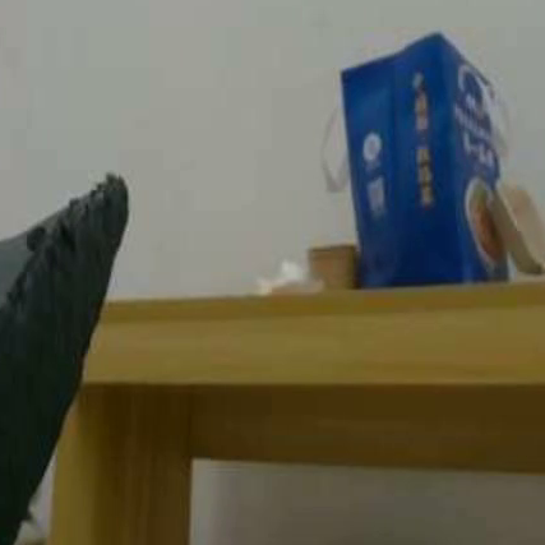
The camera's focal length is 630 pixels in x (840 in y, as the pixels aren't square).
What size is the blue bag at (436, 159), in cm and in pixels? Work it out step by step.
True size ~ 26.1 cm
Edges: (350, 167), (497, 154)
Size in pixels = sqrt((497 - 350)**2 + (167 - 154)**2) = 148 px
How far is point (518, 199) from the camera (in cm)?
107.9
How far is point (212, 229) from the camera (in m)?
1.531
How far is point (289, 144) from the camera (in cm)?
150.6
